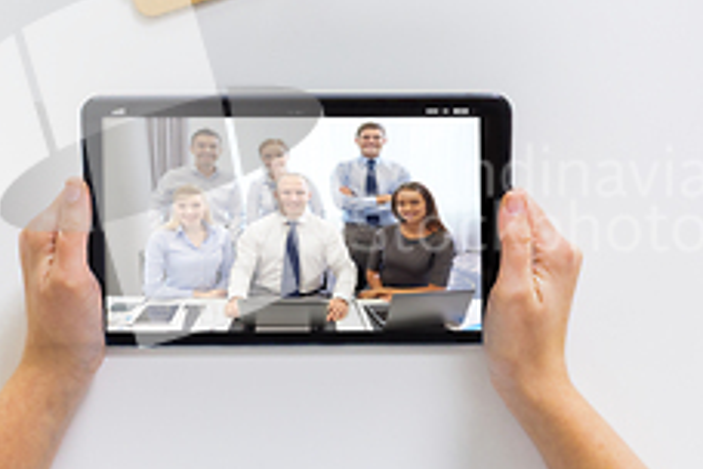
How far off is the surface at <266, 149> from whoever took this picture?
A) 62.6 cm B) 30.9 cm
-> A)
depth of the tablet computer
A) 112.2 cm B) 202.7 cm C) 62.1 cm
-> C)
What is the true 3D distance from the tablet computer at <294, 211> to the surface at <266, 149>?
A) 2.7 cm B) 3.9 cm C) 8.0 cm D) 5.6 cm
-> B)
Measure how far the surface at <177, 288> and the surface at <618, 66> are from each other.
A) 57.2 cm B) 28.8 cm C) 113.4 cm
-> B)
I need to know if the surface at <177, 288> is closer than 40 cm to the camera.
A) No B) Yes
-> A)
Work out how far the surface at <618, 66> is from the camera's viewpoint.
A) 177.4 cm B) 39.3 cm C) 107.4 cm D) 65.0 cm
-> D)
